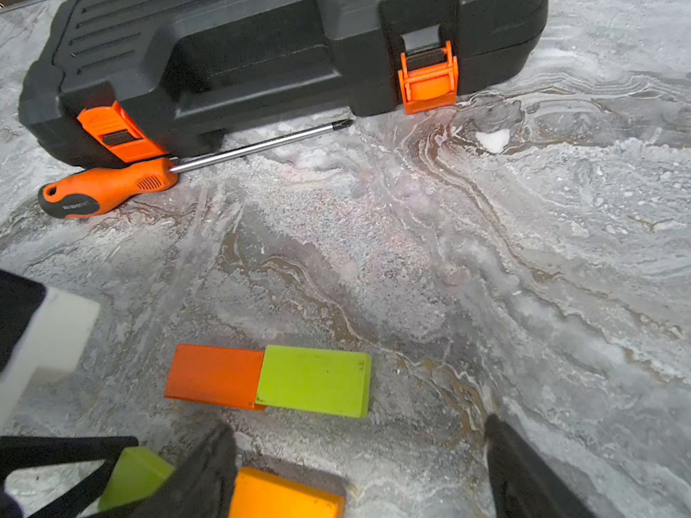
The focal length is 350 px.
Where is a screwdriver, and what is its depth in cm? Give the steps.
Location: (94, 191)
Edge pixels: (41, 207), (348, 119)
Size in the image = √((348 − 41)² + (207 − 119)²) = 319 px
Real size ≈ 25.0 cm
Distance = focal length × real size / size in the image = 350 × 25.0 / 319 = 27.4 cm
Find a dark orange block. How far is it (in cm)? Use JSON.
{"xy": [213, 373], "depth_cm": 20.3}
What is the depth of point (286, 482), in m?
0.180
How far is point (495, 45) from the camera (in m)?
0.211
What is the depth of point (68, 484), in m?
0.214
